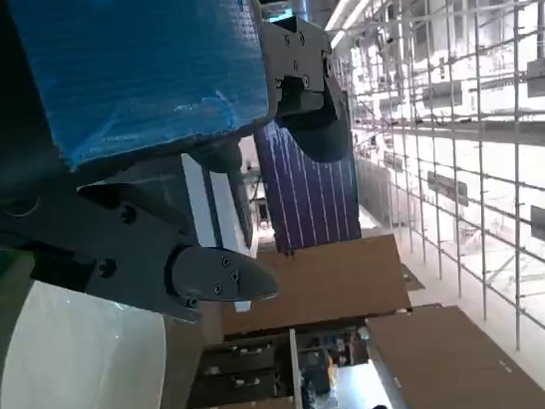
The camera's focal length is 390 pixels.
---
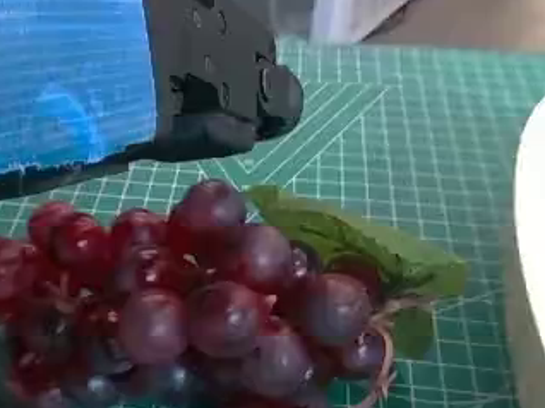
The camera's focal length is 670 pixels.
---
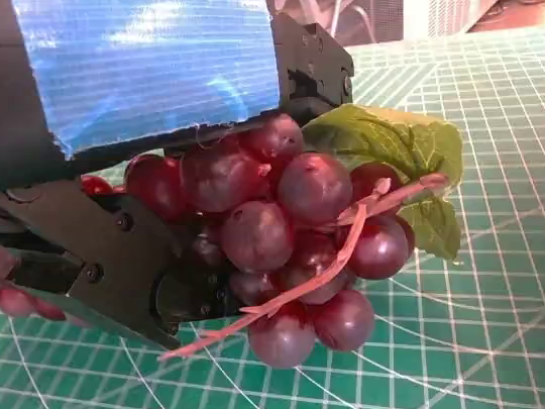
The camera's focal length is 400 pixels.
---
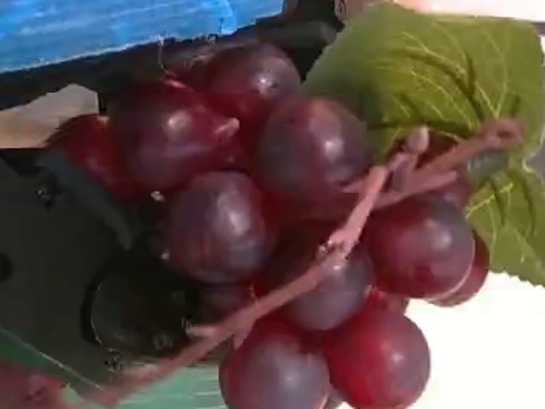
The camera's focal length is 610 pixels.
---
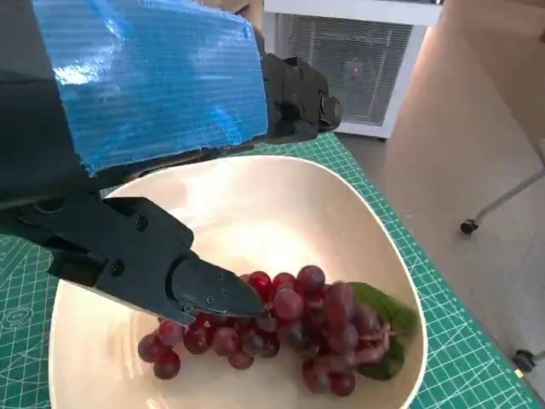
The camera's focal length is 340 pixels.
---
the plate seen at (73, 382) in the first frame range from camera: 1.2 feet.
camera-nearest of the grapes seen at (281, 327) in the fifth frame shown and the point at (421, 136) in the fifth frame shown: The grapes seen at (281, 327) in the fifth frame shown.
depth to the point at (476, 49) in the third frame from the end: 0.8 feet.
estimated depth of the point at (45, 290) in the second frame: 0.6 feet.
